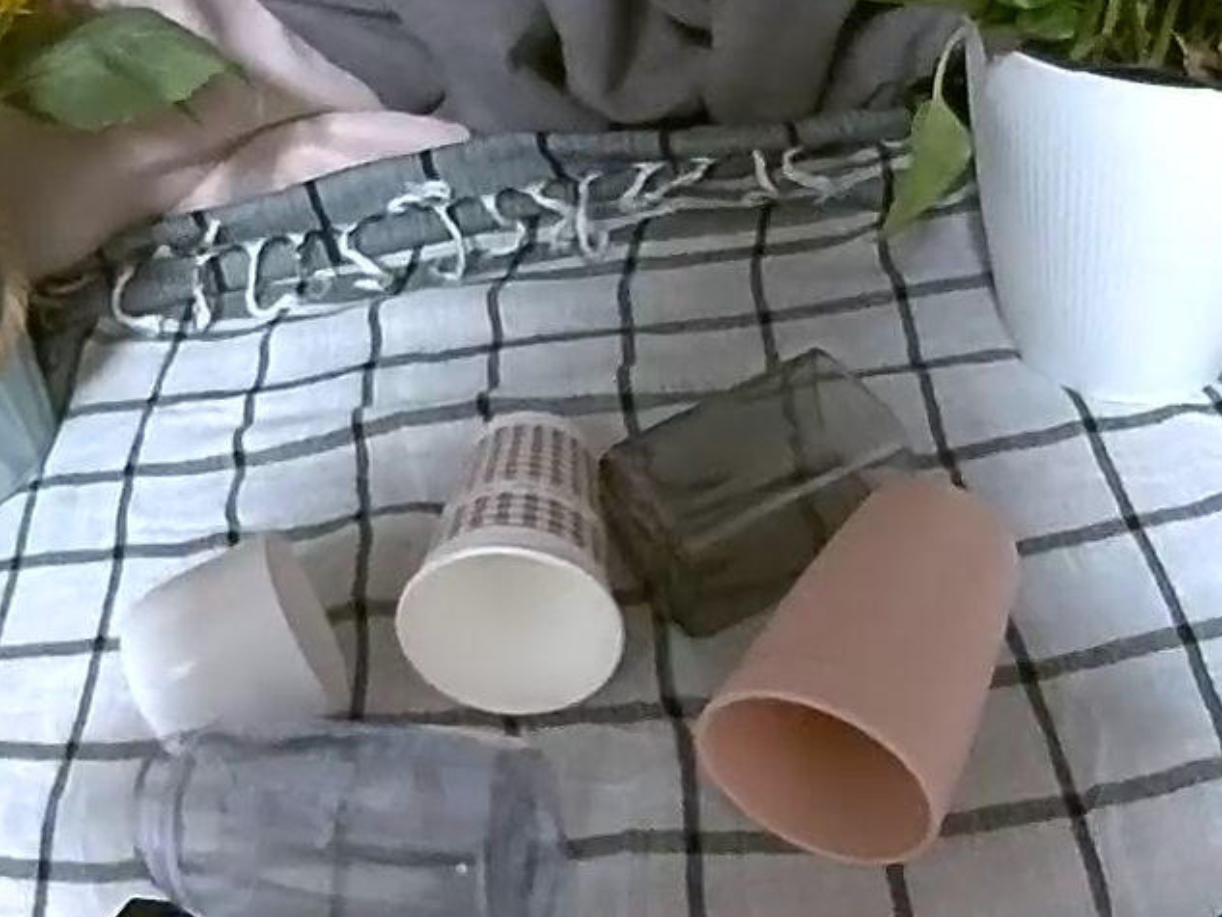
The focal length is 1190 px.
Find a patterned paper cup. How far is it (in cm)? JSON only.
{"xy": [520, 574], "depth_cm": 36.5}
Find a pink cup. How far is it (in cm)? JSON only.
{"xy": [863, 670], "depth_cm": 31.8}
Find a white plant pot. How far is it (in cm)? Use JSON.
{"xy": [1134, 226], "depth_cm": 39.6}
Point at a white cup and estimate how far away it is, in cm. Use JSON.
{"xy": [230, 636], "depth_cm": 36.8}
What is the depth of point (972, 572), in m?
0.354
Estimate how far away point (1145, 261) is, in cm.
41.0
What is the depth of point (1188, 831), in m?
0.343
